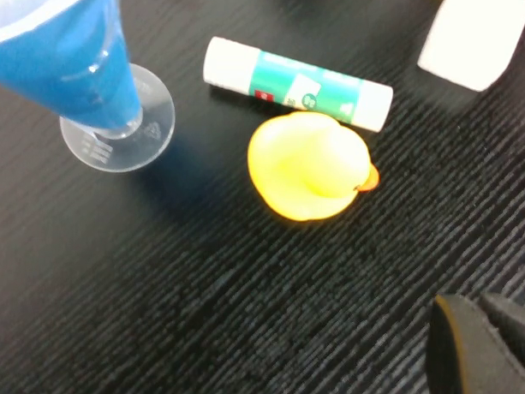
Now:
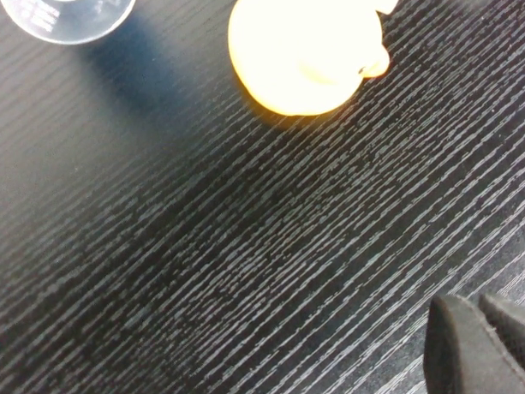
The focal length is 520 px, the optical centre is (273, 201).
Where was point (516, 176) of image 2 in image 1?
[499, 261]
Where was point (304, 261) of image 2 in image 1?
[321, 344]
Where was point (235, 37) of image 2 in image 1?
[253, 161]
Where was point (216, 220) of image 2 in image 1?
[244, 311]
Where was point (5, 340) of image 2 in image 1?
out of view
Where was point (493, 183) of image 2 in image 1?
[480, 268]
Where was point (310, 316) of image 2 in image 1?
[329, 393]
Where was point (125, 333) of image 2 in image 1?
out of view
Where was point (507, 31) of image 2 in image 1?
[481, 136]
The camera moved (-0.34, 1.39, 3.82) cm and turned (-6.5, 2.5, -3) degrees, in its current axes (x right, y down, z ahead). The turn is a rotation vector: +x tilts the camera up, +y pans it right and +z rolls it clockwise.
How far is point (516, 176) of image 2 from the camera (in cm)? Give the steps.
Same point in image 1: (499, 261)
Lens distortion: small
With the camera's turn undone = (499, 261) rotated by (6.5, -2.5, 3) degrees = (469, 212)
Parallax in x = 469 − 516 = -47 px
Pixels from centre = 469 − 273 = 196 px
Depth = (focal length × move right − pixels from centre × move ahead) / parallax = (520 × (-0.34) − 196 × 3.82) / (-47) = (-176.8 − 748.72) / (-47) = -925.52 / (-47) = 19.7 cm
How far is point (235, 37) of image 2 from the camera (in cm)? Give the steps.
Same point in image 1: (253, 161)
Lens distortion: small
With the camera's turn undone = (253, 161) rotated by (6.5, -2.5, 3) degrees = (233, 99)
Parallax in y = 99 − 37 = 62 px
Pixels from centre = 99 − 201 = -102 px
Depth = (focal length × move down − pixels from centre × move ahead) / parallax = (520 × 1.39 − (-102) × 3.82) / 62 = (722.8 − (-389.64)) / 62 = 1112.44 / 62 = 17.9 cm
